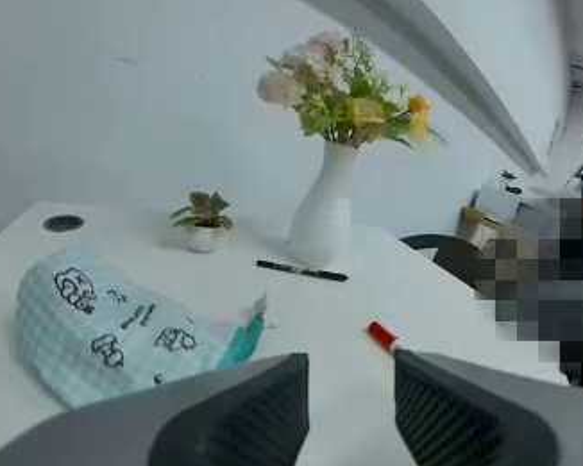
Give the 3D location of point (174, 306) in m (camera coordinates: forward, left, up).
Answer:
(0.241, 0.107, -0.066)

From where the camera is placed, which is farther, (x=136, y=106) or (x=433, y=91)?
(x=433, y=91)

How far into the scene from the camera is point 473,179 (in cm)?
160.2

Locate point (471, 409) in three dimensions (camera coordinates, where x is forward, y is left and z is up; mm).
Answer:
(58, -49, -53)

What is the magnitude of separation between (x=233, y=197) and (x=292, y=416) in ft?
2.275

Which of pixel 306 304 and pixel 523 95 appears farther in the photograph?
pixel 523 95

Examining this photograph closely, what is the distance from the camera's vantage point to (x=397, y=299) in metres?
0.387

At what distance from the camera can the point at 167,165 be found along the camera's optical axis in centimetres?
62.3

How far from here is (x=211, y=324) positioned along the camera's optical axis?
23.8cm

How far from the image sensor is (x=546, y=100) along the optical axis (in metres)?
1.671

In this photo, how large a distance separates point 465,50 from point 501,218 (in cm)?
127.4

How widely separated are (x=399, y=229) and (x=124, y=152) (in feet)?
3.890

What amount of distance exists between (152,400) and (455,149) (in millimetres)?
1631

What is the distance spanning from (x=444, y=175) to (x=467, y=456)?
62.01 inches

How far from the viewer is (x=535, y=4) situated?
938 millimetres

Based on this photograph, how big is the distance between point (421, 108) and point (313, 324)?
32.5cm

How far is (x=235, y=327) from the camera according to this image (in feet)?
0.807

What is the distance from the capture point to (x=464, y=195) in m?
1.606

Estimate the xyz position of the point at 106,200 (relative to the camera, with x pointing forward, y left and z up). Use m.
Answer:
(0.578, 0.422, 0.069)

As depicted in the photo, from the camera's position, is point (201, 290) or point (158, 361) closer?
point (158, 361)

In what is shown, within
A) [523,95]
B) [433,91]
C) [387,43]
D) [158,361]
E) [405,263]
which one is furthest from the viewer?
[523,95]

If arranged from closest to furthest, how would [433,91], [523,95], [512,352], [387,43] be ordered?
[512,352]
[387,43]
[433,91]
[523,95]

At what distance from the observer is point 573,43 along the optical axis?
1.651 metres
